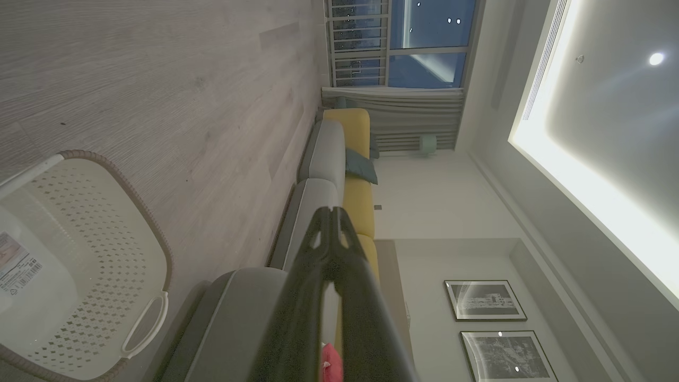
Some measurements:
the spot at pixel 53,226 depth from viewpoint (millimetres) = 402
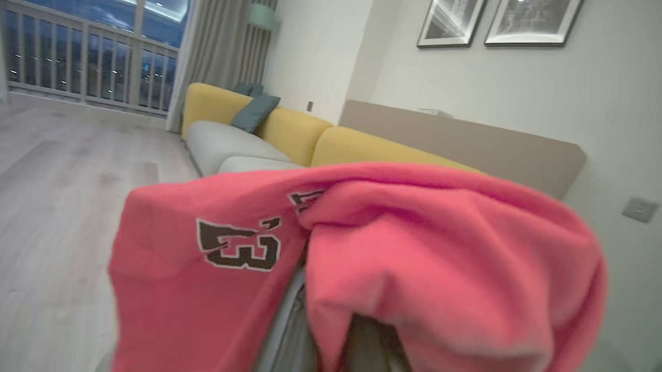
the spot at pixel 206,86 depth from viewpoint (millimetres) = 2648
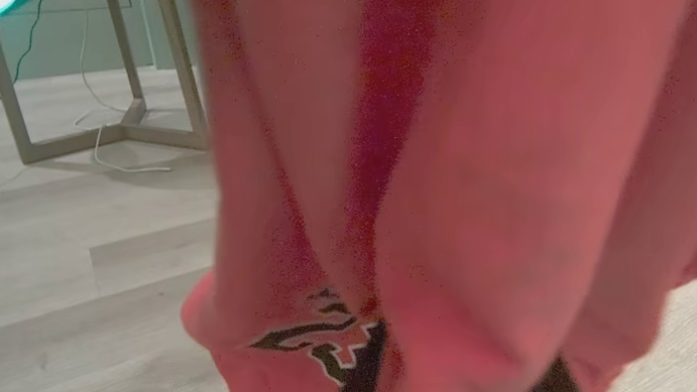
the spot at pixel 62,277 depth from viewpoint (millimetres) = 1133
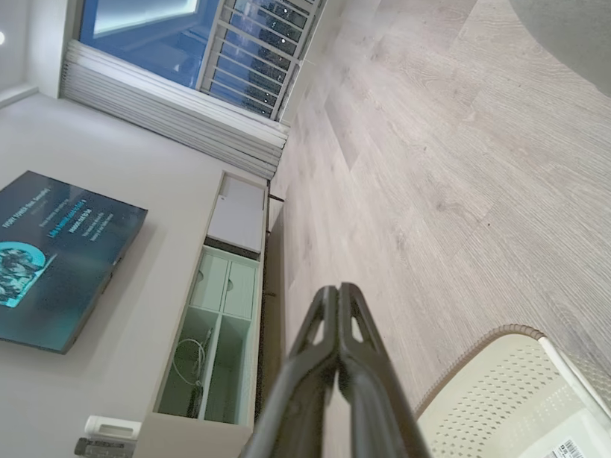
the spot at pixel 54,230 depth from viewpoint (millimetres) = 2098
